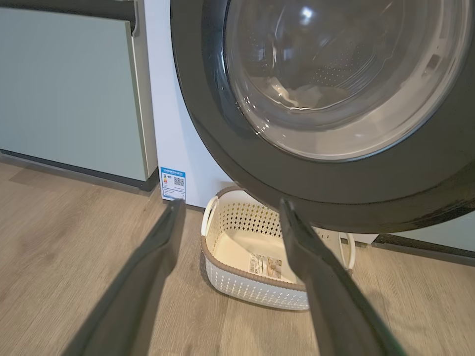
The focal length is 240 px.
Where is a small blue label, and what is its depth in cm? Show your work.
Position in the image: (172, 183)
Opposite edges: (160, 183), (185, 183)
Size in the image = 185 - 160 = 25 px
Real size ~ 7.1 cm
Depth = focal length * real size / size in the image = 240 * 7.1 / 25 = 68.2 cm
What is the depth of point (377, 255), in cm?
66.6
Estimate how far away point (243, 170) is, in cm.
46.6
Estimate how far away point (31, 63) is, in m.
0.507
